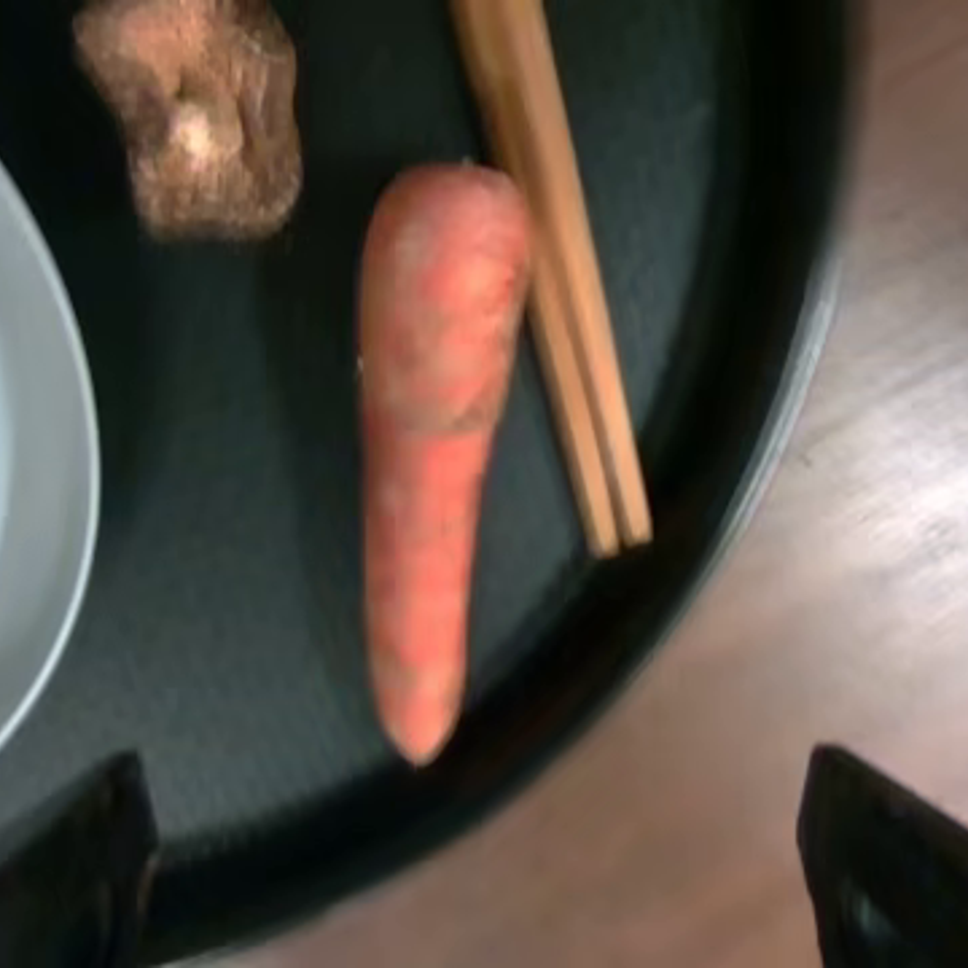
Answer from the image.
Q1. If this photo were mirrored side-to-side, on which side of centre would the round black tray at column 208, row 681 be: right or left?
A1. right

Q2. Is the round black tray at column 208, row 681 closer to the image's right edge than to its left edge?
A2. no

